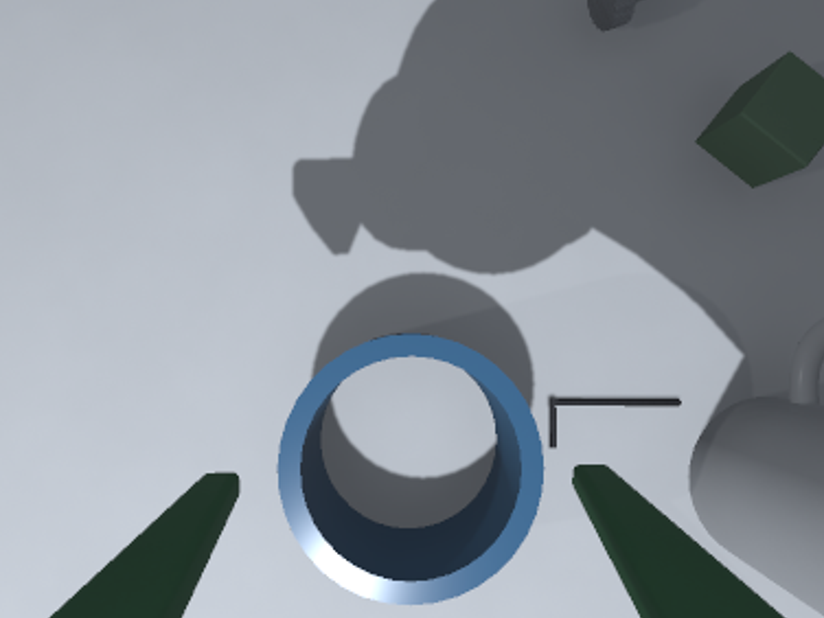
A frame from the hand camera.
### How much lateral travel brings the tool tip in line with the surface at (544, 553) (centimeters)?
right: 6.0

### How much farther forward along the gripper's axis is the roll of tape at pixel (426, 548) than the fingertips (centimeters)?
7.7

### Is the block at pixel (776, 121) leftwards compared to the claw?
no

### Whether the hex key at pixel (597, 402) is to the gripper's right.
yes

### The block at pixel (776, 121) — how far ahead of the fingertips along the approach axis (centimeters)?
11.8

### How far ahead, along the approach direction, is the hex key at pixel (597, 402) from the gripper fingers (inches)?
4.4

